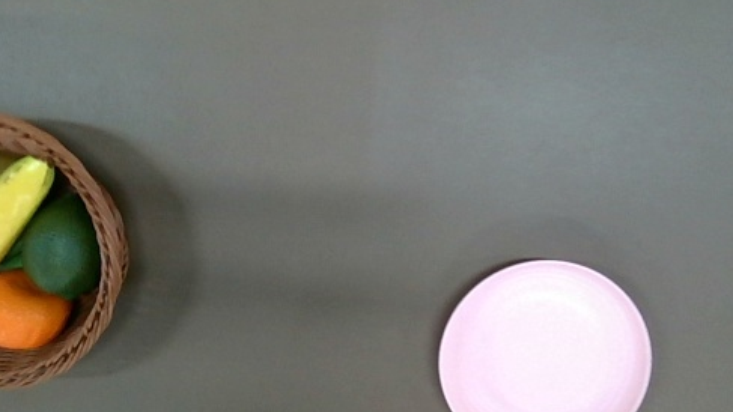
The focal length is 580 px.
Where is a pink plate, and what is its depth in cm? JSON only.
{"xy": [544, 355], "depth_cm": 56.0}
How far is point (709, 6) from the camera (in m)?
0.519
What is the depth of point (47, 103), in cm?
54.1
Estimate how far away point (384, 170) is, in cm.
54.5
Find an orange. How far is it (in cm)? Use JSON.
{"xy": [15, 315], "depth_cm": 49.3}
